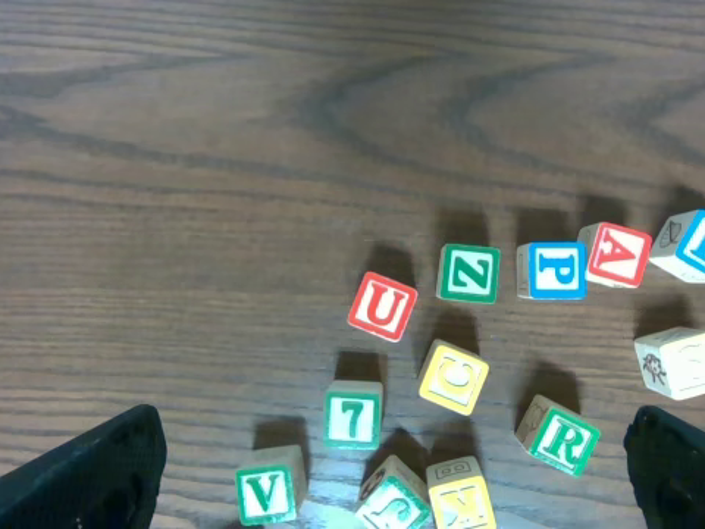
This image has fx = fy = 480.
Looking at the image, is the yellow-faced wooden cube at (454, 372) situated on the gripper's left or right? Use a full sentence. Relative to the gripper, the yellow-faced wooden cube at (454, 372) is on the right.
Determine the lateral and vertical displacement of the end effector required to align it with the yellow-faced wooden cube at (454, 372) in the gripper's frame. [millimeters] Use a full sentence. The sideways and vertical offset from the gripper's axis to the yellow-faced wooden cube at (454, 372) is 34 millimeters to the right and 91 millimeters down.
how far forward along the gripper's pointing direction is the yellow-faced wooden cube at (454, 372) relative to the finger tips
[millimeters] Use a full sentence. In the gripper's forward direction, the gap from the tips to the yellow-faced wooden cube at (454, 372) measures 132 millimeters.
